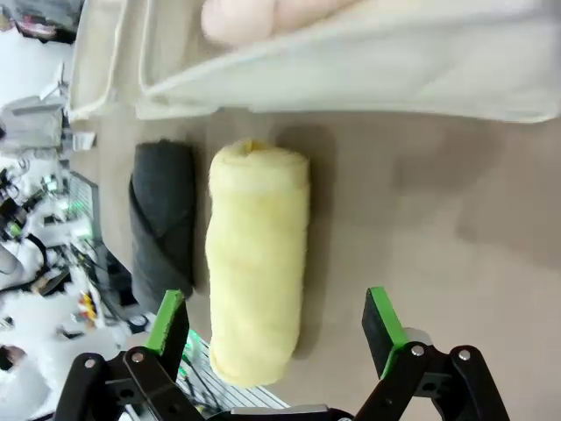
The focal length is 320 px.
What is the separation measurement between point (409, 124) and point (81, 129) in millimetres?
1882

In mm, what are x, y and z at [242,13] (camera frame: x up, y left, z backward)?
(110, 21, -147)

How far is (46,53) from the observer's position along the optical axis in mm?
2802

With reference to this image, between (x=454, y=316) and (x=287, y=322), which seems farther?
(x=287, y=322)

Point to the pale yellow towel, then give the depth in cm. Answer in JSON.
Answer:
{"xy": [256, 264], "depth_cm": 23.5}

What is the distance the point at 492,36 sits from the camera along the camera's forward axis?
0.07 m

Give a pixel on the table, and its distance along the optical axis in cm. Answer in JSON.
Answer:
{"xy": [438, 202], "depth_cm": 19.2}

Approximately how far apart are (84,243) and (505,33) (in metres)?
1.78

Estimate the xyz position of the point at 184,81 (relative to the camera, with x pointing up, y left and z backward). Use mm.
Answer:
(81, 58, -172)

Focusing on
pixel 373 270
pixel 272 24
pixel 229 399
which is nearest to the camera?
pixel 272 24

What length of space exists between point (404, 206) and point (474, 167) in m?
0.06

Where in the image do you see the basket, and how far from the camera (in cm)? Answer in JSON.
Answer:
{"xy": [394, 83], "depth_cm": 13.5}

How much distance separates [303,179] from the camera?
23.9 centimetres

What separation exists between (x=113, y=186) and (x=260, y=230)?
554 mm

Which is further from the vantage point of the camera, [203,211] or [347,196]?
[203,211]

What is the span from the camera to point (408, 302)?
0.699 ft

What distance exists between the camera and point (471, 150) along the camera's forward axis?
0.17 metres

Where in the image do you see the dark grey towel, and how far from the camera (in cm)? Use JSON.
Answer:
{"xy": [162, 220], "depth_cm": 35.8}

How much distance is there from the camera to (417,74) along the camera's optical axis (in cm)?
11.6

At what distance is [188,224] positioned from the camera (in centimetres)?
38.9

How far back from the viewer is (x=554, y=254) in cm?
13.9
